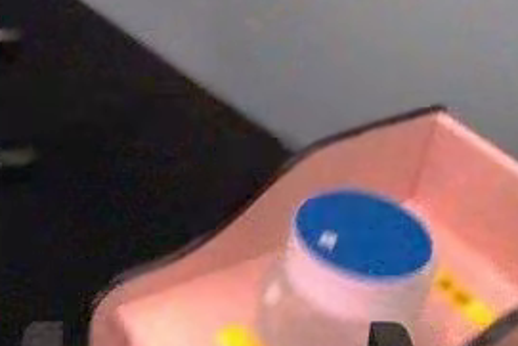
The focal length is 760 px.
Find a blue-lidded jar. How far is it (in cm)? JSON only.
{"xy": [358, 264], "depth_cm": 25.2}
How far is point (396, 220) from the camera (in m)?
0.272
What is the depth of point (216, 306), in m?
0.323
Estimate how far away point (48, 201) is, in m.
0.505
